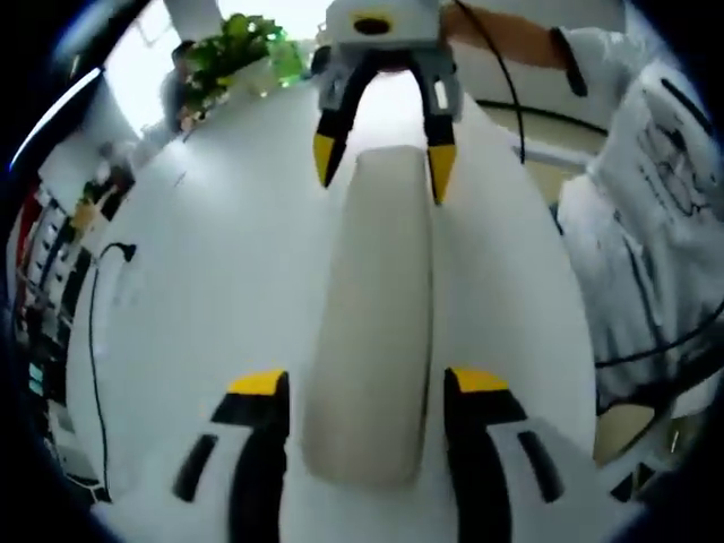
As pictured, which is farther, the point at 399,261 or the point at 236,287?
the point at 236,287

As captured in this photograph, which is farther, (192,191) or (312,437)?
(192,191)

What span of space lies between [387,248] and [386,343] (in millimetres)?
53

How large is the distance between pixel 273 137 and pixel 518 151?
41.1 cm

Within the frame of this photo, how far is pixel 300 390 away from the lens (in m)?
0.13

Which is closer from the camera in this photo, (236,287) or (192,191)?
(236,287)

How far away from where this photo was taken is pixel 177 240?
236 millimetres

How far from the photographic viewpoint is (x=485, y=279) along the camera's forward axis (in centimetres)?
14.1

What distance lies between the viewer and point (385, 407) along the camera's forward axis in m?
0.09

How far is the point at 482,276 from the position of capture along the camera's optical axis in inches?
5.63

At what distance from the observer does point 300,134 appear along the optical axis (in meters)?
0.29

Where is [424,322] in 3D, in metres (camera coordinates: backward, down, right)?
(-0.117, 0.027, 0.029)

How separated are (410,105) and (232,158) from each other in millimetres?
293

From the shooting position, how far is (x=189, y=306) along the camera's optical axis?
0.578 ft

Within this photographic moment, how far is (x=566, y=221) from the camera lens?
0.19 m

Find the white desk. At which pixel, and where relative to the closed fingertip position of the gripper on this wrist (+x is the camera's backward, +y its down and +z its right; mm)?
(204, 283), offset (-62, -37, -154)

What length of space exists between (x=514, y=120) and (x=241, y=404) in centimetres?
239.3

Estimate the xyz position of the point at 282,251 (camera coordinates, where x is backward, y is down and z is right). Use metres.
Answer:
(-0.184, -0.014, -0.071)
